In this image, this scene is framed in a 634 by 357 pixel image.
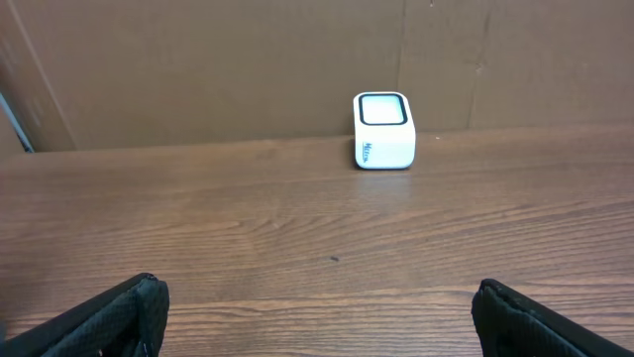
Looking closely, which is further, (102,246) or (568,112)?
(568,112)

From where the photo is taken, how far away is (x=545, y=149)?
539 mm

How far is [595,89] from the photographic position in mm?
597

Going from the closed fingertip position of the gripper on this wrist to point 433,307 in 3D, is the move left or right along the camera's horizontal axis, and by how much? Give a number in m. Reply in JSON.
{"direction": "right", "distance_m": 0.103}

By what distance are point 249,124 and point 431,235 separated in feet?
1.349

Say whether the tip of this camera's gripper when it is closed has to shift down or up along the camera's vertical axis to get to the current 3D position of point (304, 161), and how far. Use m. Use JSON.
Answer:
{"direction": "up", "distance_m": 0.065}

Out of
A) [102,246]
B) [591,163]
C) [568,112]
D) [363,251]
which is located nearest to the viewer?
[363,251]

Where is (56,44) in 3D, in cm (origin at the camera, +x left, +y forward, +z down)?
(46.0, 56.1, -23.9)

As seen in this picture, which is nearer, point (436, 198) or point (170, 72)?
point (436, 198)

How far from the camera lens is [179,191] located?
473mm

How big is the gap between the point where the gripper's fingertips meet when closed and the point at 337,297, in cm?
21.7

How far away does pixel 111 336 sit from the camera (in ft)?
0.243

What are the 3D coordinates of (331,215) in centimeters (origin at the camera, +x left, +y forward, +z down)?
(-1.7, 40.6, 4.5)

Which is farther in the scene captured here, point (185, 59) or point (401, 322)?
point (185, 59)

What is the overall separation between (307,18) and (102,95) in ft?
1.359

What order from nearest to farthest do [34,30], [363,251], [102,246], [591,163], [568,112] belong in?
1. [363,251]
2. [102,246]
3. [591,163]
4. [34,30]
5. [568,112]

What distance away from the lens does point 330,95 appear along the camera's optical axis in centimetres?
60.0

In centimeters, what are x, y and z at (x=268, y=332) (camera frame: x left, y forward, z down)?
(4.1, 27.0, 12.9)

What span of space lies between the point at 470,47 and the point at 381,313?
0.490 meters

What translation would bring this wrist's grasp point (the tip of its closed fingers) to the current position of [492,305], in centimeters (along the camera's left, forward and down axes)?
(-4.8, -0.9, 0.0)

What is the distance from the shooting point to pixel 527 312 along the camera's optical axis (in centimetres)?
7.3

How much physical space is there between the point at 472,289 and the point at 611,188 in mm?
297

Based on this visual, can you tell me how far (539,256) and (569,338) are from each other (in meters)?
0.327

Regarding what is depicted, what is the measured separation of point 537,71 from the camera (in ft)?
1.901

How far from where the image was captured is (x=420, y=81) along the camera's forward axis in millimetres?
586

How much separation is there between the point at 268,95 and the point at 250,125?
0.236ft

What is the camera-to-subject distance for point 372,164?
1.624 feet
